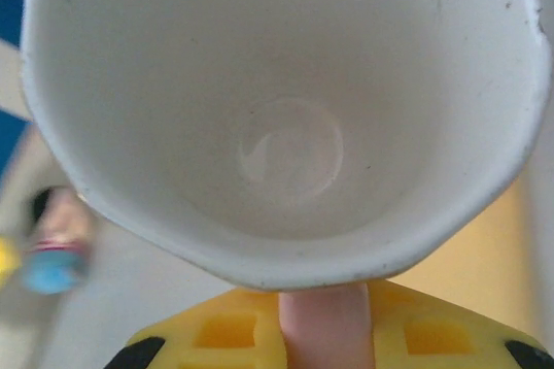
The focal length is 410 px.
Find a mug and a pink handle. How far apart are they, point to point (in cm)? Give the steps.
Mug: pixel (291, 90), depth ≈ 13.9 cm
Pink handle: pixel (325, 322), depth ≈ 6.7 cm
Difference in the image plane ≈ 5.1 cm
Depth difference = 13.9 - 6.7 = 7.2 cm
Distance = sqrt(difference in the image plane^2 + depth difference^2) = sqrt(5.1^2 + 7.2^2) = 8.8 cm
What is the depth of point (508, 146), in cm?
6.0
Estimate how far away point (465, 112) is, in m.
0.079
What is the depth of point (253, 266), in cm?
5.0
